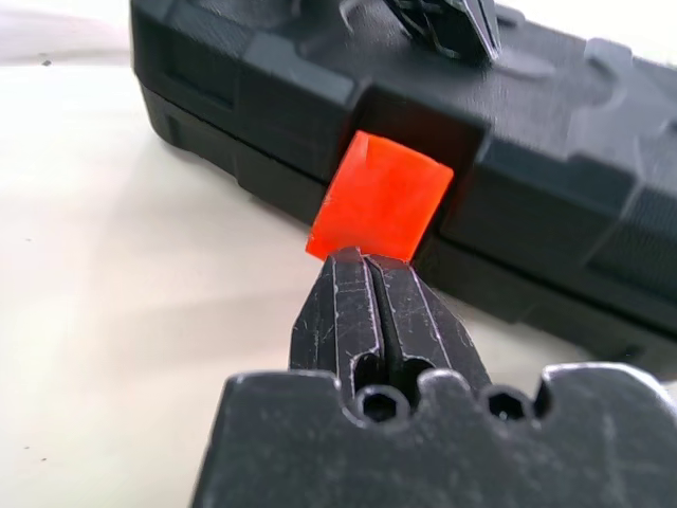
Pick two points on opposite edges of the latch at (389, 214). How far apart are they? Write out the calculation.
Physical size ≈ 2.6 cm
Edges: (329, 186), (423, 231)
Size in pixels = √((423 - 329)² + (231 - 186)²) = 104 px
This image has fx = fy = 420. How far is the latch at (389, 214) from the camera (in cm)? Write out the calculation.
Depth = focal length × physical size / size in pixels = 420 × 2.6 / 104 = 10.5 cm
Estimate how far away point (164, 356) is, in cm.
12.1
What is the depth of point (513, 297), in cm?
13.0
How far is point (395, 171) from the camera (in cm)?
10.1
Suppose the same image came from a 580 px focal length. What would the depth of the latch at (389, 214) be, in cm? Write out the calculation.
Depth = focal length × physical size / size in pixels = 580 × 2.6 / 104 = 14.5 cm
